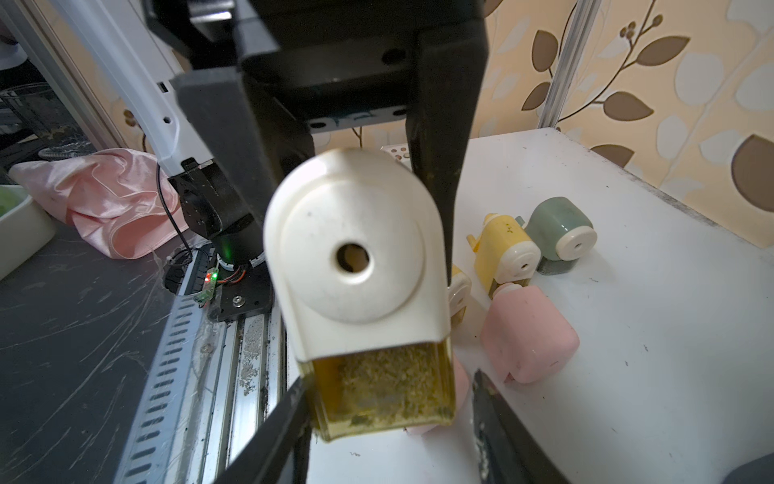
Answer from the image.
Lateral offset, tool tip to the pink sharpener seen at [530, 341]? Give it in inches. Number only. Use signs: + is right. 4.5
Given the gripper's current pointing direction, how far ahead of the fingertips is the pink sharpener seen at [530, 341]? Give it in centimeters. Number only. 10.7
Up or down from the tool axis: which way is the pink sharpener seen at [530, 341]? down
